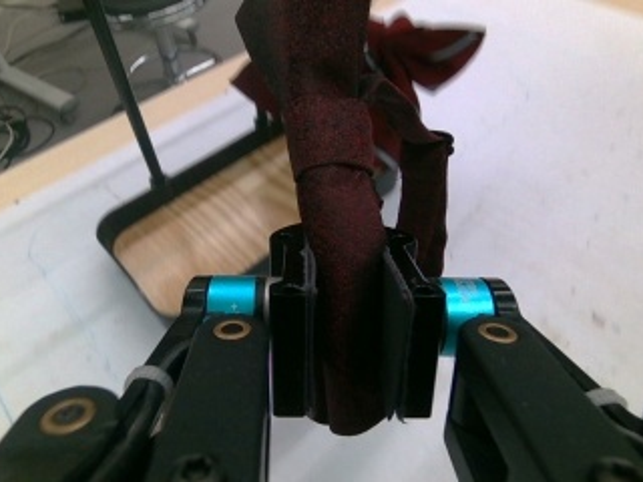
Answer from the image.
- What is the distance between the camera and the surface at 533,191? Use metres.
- Its depth is about 0.330 m.
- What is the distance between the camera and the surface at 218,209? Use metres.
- Its depth is about 0.305 m.
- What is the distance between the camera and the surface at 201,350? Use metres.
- Its depth is about 0.064 m.
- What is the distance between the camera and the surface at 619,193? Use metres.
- Its depth is about 0.329 m.
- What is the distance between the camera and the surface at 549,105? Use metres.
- Its depth is about 0.393 m.
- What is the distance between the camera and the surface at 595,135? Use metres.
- Its depth is about 0.368 m.
